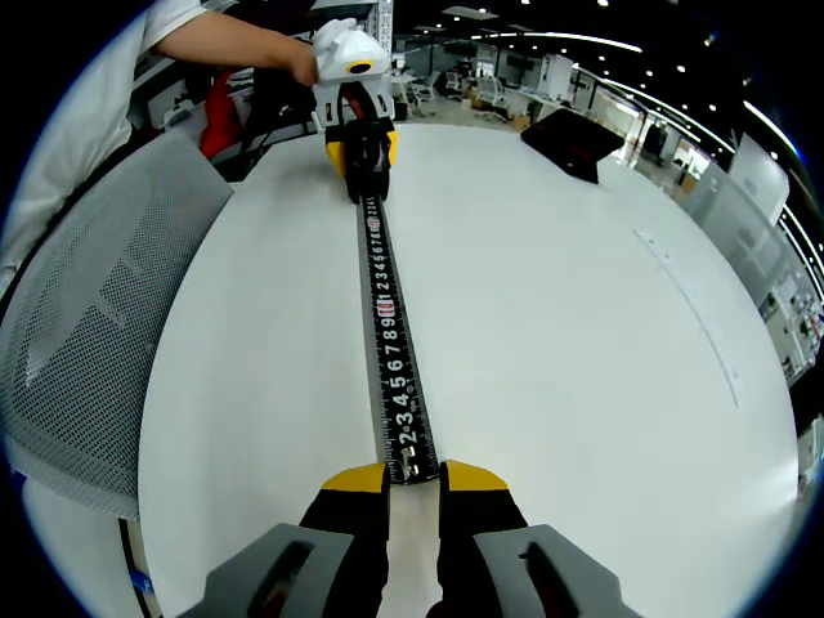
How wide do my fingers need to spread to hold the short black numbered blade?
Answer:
I'd put it at 2.6 centimeters.
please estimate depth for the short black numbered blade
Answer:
It's 13.6 centimeters away.
